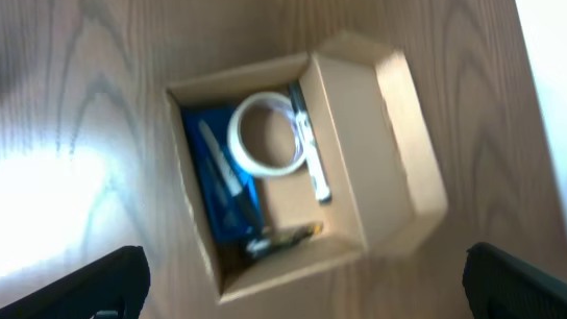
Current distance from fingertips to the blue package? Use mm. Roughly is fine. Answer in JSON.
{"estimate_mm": 280}
